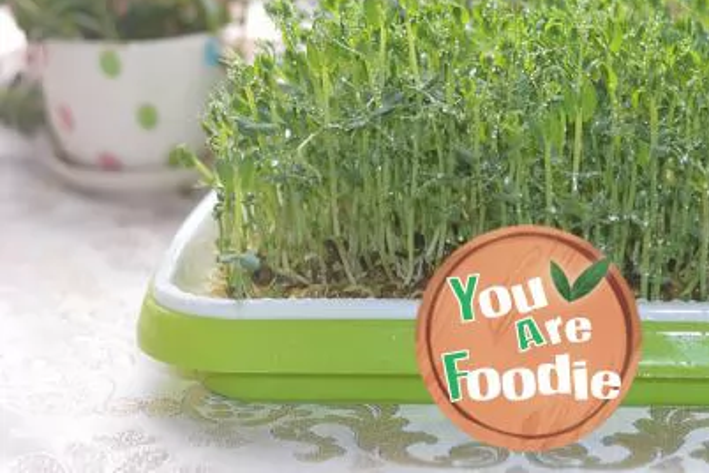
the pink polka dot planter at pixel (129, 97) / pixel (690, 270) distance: 13.0 inches.
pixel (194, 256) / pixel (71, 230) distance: 6.9 inches.
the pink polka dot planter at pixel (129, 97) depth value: 39.3 inches.
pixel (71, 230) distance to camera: 38.8 inches.
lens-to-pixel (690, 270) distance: 31.8 inches.
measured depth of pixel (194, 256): 32.8 inches.
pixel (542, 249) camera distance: 30.0 inches.
